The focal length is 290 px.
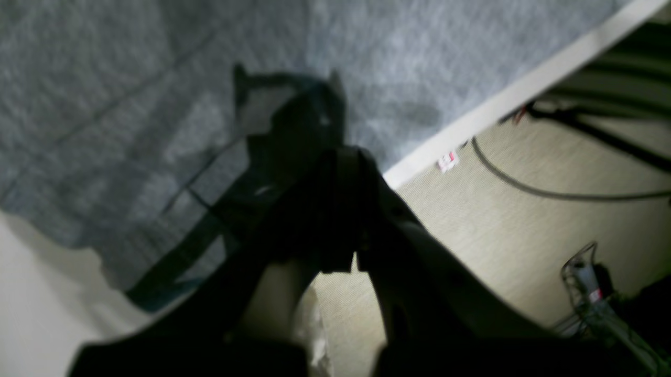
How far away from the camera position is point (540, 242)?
1.257 m

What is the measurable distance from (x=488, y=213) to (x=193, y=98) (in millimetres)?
1237

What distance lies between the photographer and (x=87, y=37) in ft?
0.302

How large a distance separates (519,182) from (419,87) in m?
1.193

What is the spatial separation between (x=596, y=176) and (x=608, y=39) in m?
1.377

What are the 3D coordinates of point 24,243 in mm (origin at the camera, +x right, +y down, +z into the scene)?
(-139, 23, 122)

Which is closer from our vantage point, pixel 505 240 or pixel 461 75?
pixel 461 75

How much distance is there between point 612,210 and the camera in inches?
48.85

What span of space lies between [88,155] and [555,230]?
155.2 cm

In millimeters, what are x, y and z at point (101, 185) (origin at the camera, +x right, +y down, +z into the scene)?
(-98, -2, 115)

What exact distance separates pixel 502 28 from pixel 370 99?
6.4 centimetres

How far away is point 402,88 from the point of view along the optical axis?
0.123 metres

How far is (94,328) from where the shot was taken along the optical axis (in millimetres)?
151

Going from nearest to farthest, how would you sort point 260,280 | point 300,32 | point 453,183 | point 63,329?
point 260,280 < point 300,32 < point 63,329 < point 453,183

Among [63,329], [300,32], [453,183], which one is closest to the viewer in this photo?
[300,32]

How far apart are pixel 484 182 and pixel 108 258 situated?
1166mm

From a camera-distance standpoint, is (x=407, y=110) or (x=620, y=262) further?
(x=620, y=262)

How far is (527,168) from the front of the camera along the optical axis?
109.7 cm

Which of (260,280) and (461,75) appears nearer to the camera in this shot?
(260,280)

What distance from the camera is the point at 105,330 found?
0.152m

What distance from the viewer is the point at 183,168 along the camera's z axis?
0.401 feet

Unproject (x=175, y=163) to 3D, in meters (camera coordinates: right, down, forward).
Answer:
(-0.070, -0.012, 0.120)

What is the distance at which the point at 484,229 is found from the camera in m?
1.186
